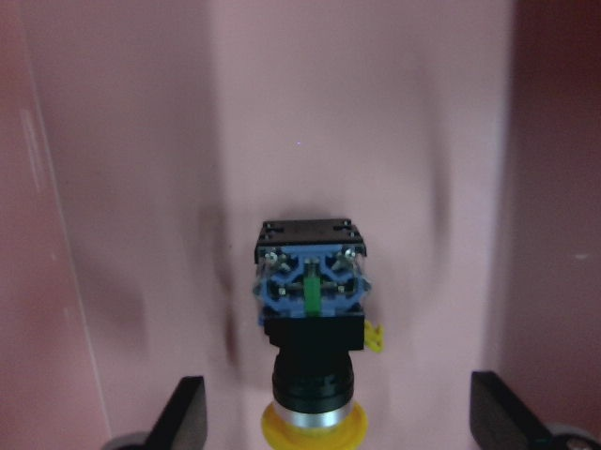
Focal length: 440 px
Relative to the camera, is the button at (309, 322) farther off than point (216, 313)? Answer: Nope
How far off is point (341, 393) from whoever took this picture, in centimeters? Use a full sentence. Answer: The estimated depth of point (341, 393) from the camera is 14.7 cm.
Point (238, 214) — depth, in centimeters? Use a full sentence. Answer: The z-distance from the camera to point (238, 214) is 15.3 cm.
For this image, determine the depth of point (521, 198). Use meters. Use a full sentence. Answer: Looking through the camera, point (521, 198) is about 0.157 m away.
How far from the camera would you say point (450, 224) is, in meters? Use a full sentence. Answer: The depth of point (450, 224) is 0.160 m.
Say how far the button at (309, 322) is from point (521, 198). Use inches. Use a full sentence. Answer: distance from the button at (309, 322) to point (521, 198) is roughly 3.5 in
